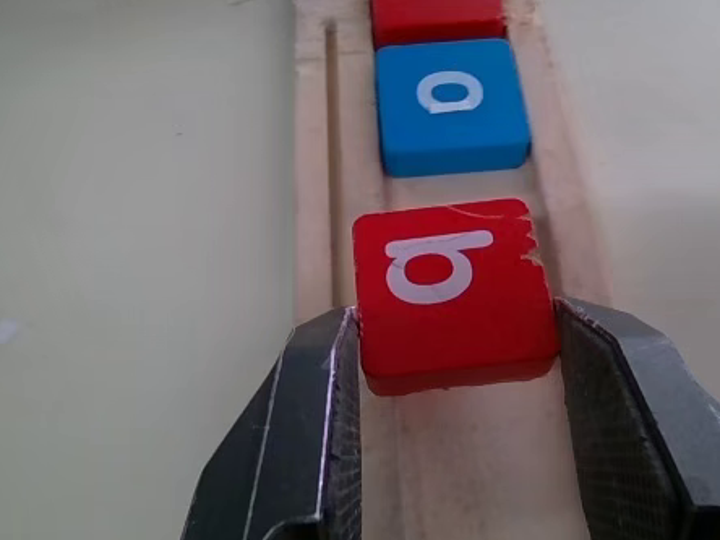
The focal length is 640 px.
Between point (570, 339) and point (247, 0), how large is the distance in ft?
0.429

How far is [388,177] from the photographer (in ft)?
0.462

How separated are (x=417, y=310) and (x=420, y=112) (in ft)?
0.184

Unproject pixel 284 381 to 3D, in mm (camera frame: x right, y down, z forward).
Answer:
(-9, 13, 75)

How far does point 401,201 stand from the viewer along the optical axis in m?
0.138

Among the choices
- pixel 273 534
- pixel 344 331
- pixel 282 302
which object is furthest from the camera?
pixel 282 302

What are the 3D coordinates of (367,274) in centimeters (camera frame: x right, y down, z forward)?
(0.1, 0.1, 10.5)

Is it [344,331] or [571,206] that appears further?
[571,206]

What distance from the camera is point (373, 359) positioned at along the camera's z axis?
0.318 ft

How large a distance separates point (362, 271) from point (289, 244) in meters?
0.034

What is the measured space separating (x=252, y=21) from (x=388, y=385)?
0.114 m

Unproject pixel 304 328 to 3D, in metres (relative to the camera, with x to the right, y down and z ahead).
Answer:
(-0.008, 0.009, 0.093)

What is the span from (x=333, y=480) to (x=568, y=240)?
8.3 centimetres

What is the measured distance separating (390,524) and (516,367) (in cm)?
3.6

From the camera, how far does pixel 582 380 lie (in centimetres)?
8.4

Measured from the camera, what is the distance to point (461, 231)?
0.351 ft

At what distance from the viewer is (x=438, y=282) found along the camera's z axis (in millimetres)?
102

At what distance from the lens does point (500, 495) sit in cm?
10.7

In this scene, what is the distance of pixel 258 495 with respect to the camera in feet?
0.201

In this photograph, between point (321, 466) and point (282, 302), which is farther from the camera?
point (282, 302)

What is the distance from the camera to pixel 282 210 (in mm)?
139

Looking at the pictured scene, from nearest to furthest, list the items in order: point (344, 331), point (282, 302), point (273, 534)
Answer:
point (273, 534) → point (344, 331) → point (282, 302)

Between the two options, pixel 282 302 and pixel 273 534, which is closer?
pixel 273 534
